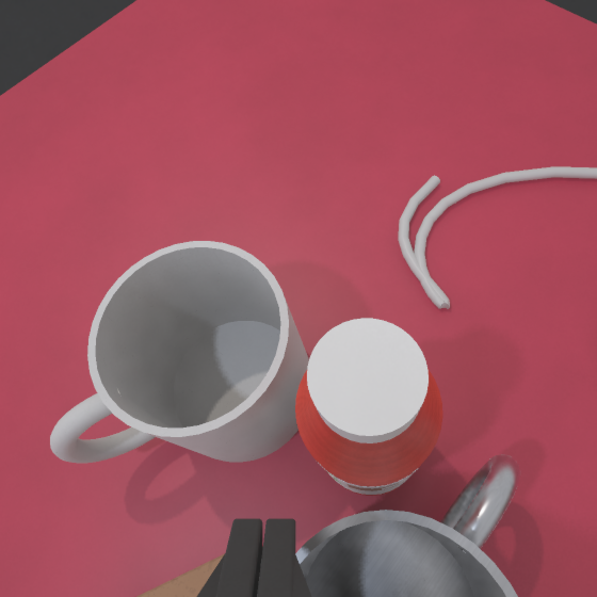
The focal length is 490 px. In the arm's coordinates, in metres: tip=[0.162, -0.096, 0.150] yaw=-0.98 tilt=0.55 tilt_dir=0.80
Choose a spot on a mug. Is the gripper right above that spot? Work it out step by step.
Mug: pixel (414, 551)
Where the gripper would land: (309, 530)
Offset right in the picture ≈ 0.046 m
Offset up in the picture ≈ -0.008 m
Picture right, in the arm's axes = (cos(yaw), sin(yaw)) = (cos(-0.98), sin(-0.98)) = (0.557, -0.830)
Picture up, in the arm's axes = (-sin(yaw), cos(yaw)) = (0.830, 0.557)
Move = offset right · picture right + offset up · picture up = 0.046 · (0.557, -0.830) + (-0.008) · (0.830, 0.557) = (0.019, -0.043) m
Goal = tip + move = (0.162, -0.096) + (0.019, -0.043) = (0.181, -0.139) m
Length of the move = √(0.019² + (-0.043)²) = 0.047 m
Lined up (within 0.02 m)? 0.047 ≥ 0.02, so no
